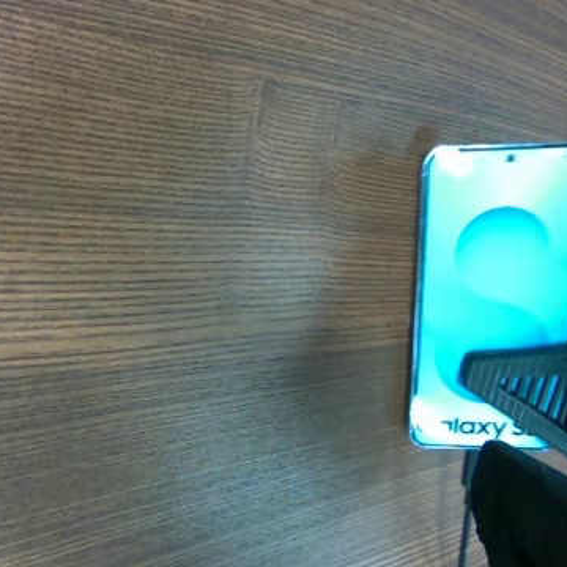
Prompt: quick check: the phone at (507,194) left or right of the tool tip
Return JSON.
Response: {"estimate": "right"}

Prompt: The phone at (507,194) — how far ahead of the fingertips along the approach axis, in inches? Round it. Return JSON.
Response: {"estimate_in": 5}

